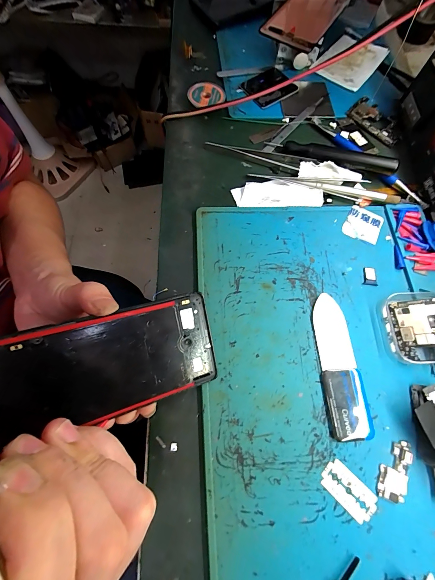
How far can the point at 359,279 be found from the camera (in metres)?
0.263

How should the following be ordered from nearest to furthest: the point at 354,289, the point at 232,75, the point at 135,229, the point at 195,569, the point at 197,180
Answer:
1. the point at 195,569
2. the point at 354,289
3. the point at 197,180
4. the point at 232,75
5. the point at 135,229

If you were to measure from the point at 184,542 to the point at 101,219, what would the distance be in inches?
45.65

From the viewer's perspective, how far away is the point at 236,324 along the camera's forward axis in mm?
241

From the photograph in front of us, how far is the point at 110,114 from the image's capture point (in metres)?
1.129

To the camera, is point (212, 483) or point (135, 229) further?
point (135, 229)

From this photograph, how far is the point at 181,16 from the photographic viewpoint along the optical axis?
42.8 centimetres

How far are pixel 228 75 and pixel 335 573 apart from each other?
1.672 feet

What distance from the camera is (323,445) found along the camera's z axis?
211 mm

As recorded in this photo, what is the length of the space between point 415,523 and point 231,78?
0.491 m

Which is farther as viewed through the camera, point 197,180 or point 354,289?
point 197,180

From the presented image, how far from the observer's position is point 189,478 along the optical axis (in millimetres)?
200

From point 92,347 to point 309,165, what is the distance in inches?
11.20

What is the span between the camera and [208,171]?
11.95 inches

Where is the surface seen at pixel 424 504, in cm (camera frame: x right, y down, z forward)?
(15.4, 15.9, 19.9)

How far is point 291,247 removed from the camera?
27.3 centimetres

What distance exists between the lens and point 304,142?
31.2 centimetres

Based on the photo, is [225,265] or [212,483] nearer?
[212,483]

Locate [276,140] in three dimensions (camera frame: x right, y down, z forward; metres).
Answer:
(0.071, -0.179, 0.320)

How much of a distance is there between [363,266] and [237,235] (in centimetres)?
13.1

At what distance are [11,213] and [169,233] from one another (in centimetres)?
19.6

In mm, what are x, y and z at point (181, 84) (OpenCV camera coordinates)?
(-47, -263, 342)

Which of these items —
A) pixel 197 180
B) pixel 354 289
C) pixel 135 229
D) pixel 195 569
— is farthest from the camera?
pixel 135 229
